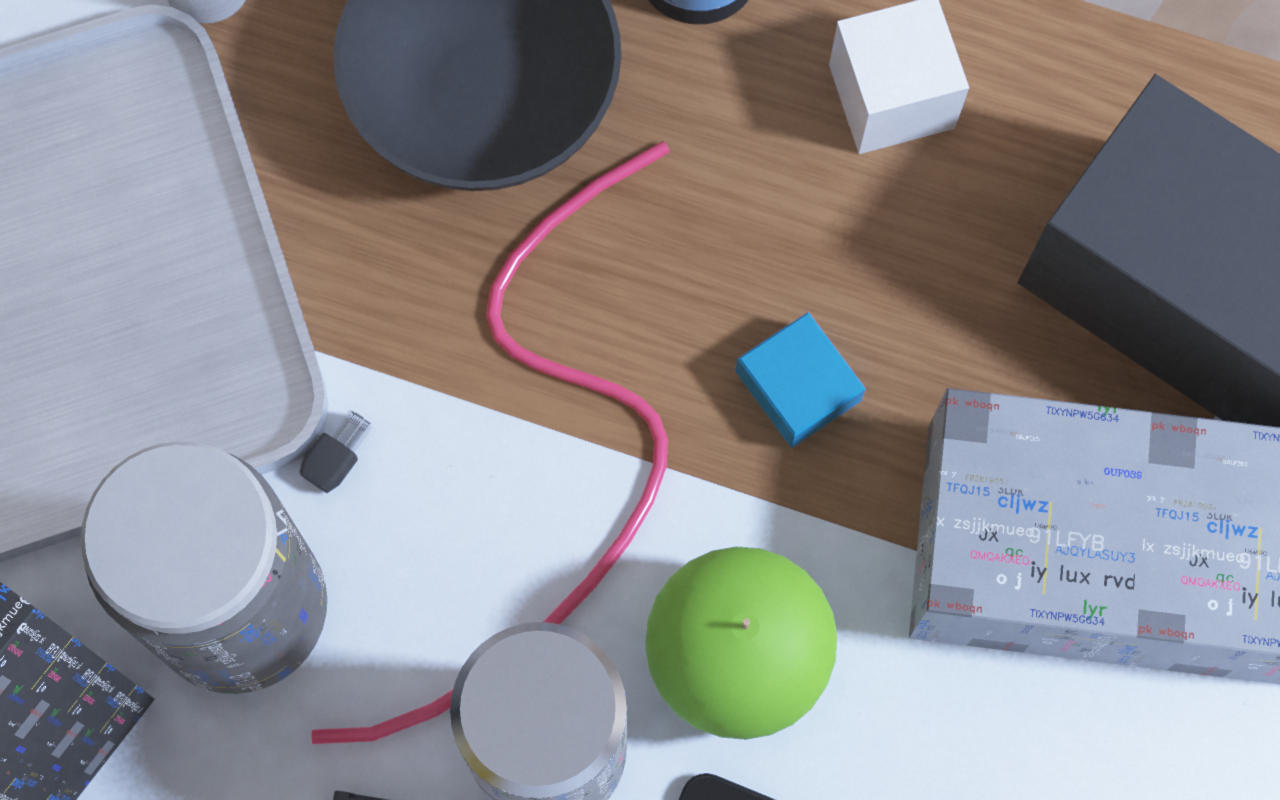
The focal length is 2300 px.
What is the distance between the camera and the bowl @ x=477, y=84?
105.4 centimetres.

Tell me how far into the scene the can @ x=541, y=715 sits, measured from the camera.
85.7 centimetres.

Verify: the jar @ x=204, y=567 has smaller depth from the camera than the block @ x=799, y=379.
Yes.

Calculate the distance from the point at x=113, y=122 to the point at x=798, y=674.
40.5 centimetres.

